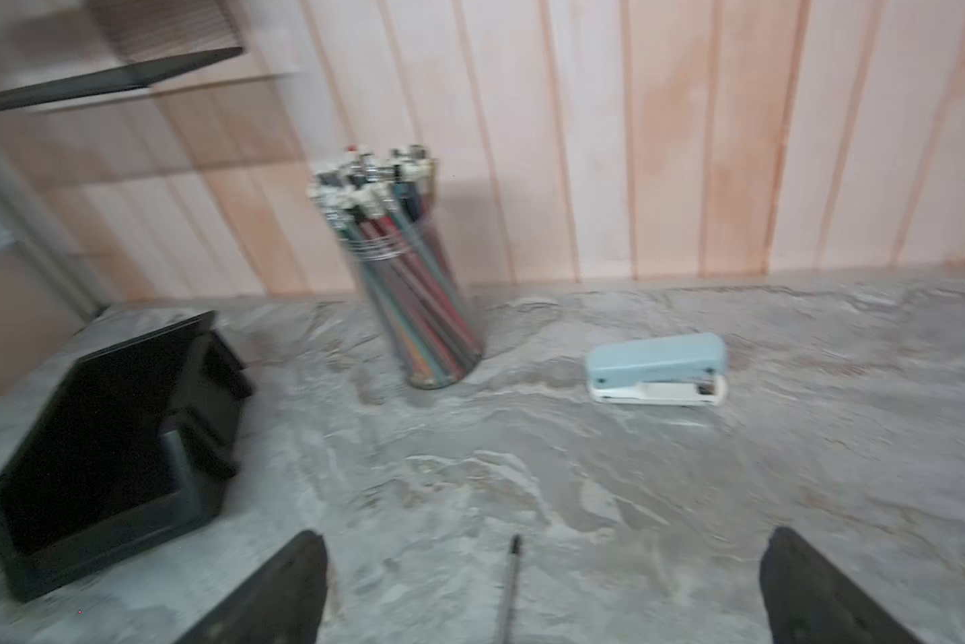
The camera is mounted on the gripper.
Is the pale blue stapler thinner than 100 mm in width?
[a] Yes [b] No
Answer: [a]
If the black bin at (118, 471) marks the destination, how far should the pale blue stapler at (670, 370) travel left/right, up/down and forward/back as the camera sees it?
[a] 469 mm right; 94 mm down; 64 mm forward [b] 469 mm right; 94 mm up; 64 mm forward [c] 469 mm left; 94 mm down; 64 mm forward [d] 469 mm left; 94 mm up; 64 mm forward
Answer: [c]
